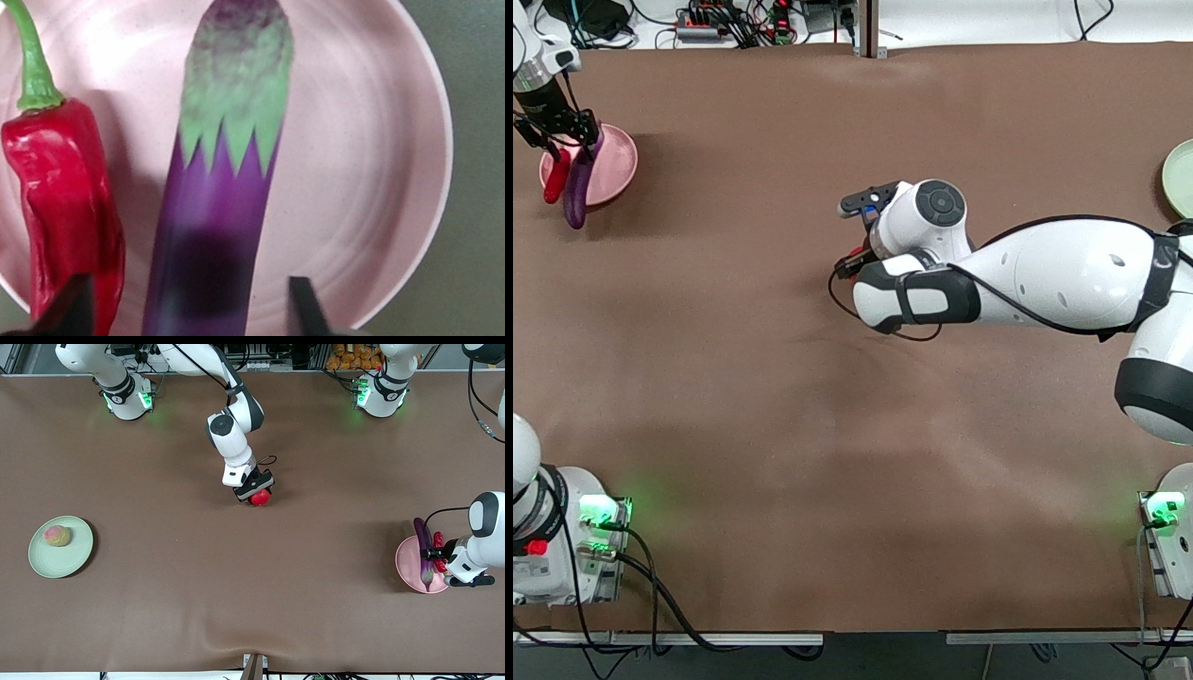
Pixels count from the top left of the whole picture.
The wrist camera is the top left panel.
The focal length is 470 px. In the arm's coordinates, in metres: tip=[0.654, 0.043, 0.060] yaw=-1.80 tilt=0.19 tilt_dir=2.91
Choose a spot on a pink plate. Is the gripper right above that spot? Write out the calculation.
Pink plate: pixel (363, 145)
Going straight down, the gripper lands at: (190, 314)
Offset right in the image ≈ 0.073 m
Offset up in the image ≈ 0.046 m
Image right, in the arm's axes = (cos(yaw), sin(yaw)) = (cos(-1.80), sin(-1.80)) = (-0.227, -0.974)
Image up, in the arm's axes = (-sin(yaw), cos(yaw)) = (0.974, -0.227)
Move = offset right * image right + offset up * image up = 0.073 * (-0.227, -0.974) + 0.046 * (0.974, -0.227) = (0.028, -0.082) m
Target = tip + move = (0.654, 0.043) + (0.028, -0.082) = (0.682, -0.039) m
Distance to move = sqrt(0.028^2 + (-0.082)^2) = 0.087 m
Lined up (within 0.02 m)? 0.087 >= 0.02, so no
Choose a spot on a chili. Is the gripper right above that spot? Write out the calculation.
Chili: pixel (64, 193)
Going straight down, the gripper lands at: (190, 314)
Offset right in the image ≈ -0.045 m
Offset up in the image ≈ 0.040 m
Image right, in the arm's axes = (cos(yaw), sin(yaw)) = (cos(-1.80), sin(-1.80)) = (-0.227, -0.974)
Image up, in the arm's axes = (-sin(yaw), cos(yaw)) = (0.974, -0.227)
Move = offset right * image right + offset up * image up = -0.045 * (-0.227, -0.974) + 0.040 * (0.974, -0.227) = (0.049, 0.035) m
Target = tip + move = (0.654, 0.043) + (0.049, 0.035) = (0.703, 0.078) m
Distance to move = sqrt(0.049^2 + 0.035^2) = 0.060 m
Lined up (within 0.02 m)? 0.060 >= 0.02, so no
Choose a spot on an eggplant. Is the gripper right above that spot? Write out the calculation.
Eggplant: pixel (236, 120)
Going straight down, the gripper lands at: (190, 314)
Offset right in the image ≈ 0.017 m
Offset up in the image ≈ 0.069 m
Image right, in the arm's axes = (cos(yaw), sin(yaw)) = (cos(-1.80), sin(-1.80)) = (-0.227, -0.974)
Image up, in the arm's axes = (-sin(yaw), cos(yaw)) = (0.974, -0.227)
Move = offset right * image right + offset up * image up = 0.017 * (-0.227, -0.974) + 0.069 * (0.974, -0.227) = (0.063, -0.032) m
Target = tip + move = (0.654, 0.043) + (0.063, -0.032) = (0.717, 0.011) m
Distance to move = sqrt(0.063^2 + (-0.032)^2) = 0.071 m
Lined up (within 0.02 m)? 0.071 >= 0.02, so no
